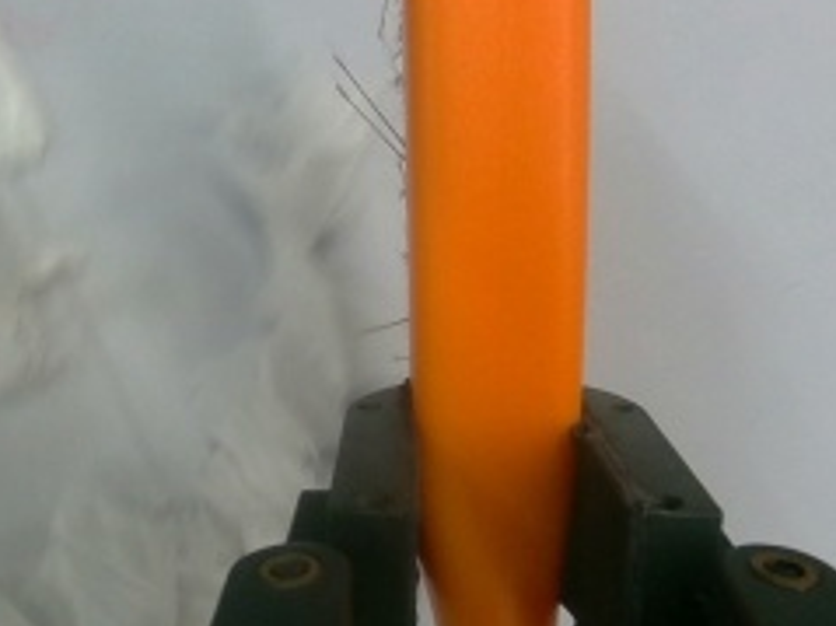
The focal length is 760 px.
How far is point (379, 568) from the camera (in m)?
0.08
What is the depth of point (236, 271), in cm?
21.9
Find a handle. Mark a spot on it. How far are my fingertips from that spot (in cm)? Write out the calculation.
Where the fingertips would meet: pixel (481, 467), depth ≈ 11.2 cm
Handle: pixel (498, 162), depth ≈ 8.5 cm
Forward = object depth - fingertip depth = 8.5 - 11.2 = -2.7 cm
Right of the fingertips ≈ 0.0 cm
Down from the fingertips ≈ -3.6 cm
Total distance = √(forward² + right² + down²) = √((-2.7)² + 0.0² + (-3.6)²) = 4.5 cm
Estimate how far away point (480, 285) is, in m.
0.09
